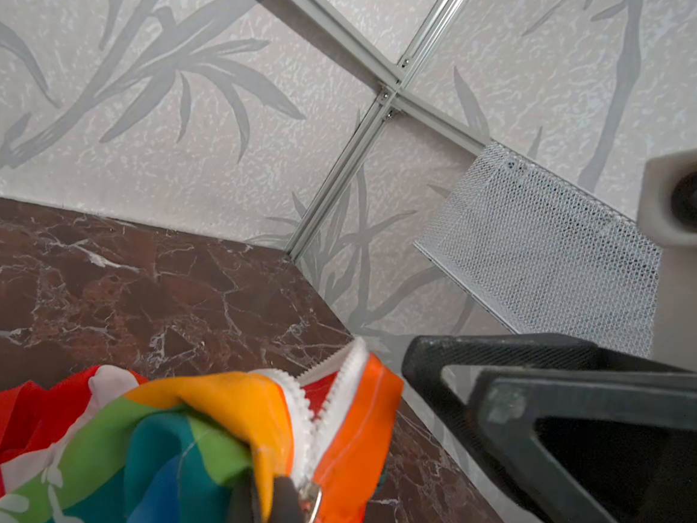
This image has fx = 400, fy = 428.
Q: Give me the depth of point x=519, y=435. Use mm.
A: Close to 116mm.
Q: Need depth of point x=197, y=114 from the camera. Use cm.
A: I'd say 59.7cm.
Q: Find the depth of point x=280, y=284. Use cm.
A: Roughly 73.8cm.
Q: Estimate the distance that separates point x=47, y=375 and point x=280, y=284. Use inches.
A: Best guess: 17.8in.
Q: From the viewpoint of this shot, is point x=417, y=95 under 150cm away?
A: Yes
